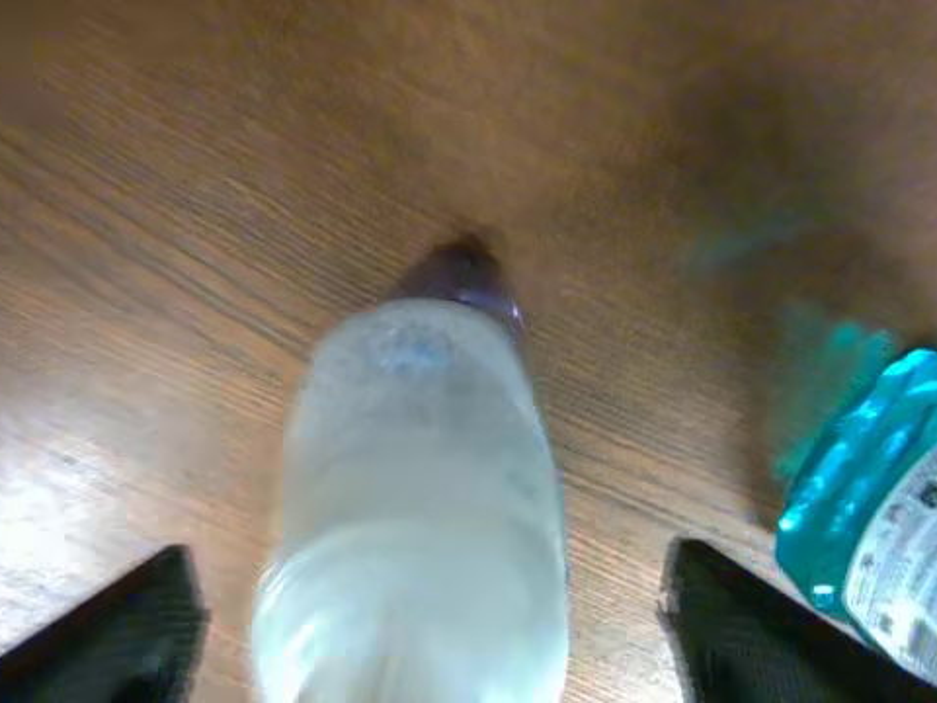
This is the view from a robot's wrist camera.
the blue bottle at (918, 489) left-right relation to gripper: right
depth to the blue bottle at (918, 489): 15.3 centimeters
